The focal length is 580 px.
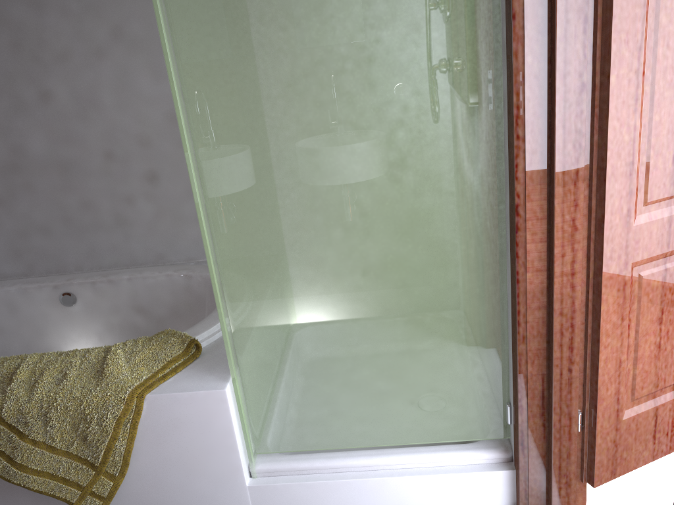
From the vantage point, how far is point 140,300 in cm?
243

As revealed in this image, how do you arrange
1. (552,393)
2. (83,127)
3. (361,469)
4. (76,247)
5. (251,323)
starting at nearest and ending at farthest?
(552,393) < (251,323) < (361,469) < (83,127) < (76,247)

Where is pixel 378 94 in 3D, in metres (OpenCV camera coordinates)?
(0.09, -0.36, 1.33)

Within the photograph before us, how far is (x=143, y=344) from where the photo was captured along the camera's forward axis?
1.73 metres

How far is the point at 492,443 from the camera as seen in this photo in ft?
5.45

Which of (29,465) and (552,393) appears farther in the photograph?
(29,465)

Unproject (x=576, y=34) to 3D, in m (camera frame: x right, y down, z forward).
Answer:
(0.47, -0.43, 1.15)

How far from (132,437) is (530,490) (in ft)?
3.59

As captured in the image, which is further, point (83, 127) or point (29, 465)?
point (83, 127)

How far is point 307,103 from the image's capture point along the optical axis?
1.35m

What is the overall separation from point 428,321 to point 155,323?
138 cm

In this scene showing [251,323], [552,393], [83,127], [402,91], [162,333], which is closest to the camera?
[402,91]

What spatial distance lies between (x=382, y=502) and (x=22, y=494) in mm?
1062

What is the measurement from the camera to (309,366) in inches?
62.7

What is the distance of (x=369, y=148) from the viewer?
54.2 inches

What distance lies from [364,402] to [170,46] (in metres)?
1.04

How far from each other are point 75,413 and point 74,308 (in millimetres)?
988

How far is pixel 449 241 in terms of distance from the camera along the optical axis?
1.45m

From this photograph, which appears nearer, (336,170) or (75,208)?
(336,170)

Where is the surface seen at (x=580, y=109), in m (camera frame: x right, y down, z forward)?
(0.50, -0.29, 1.20)

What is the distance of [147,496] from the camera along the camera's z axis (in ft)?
5.60

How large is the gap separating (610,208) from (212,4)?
38.3 inches

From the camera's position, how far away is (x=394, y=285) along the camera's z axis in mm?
1495
